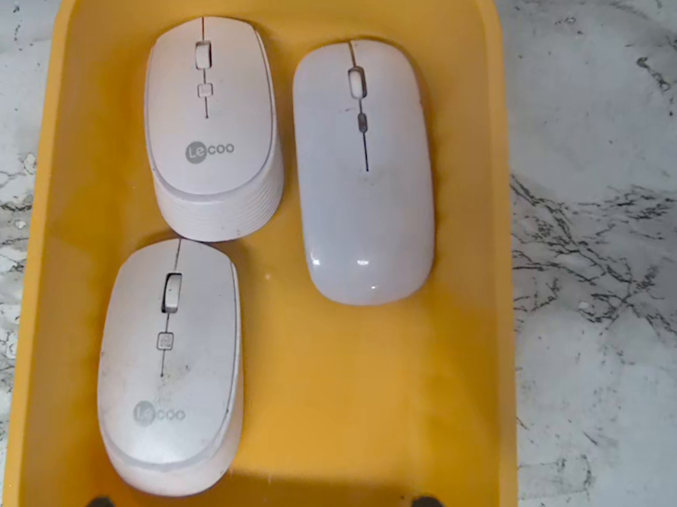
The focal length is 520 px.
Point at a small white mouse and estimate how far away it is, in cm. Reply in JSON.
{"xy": [356, 93], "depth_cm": 21.6}
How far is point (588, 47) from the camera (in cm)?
25.1
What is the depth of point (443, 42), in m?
0.207
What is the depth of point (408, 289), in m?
0.211
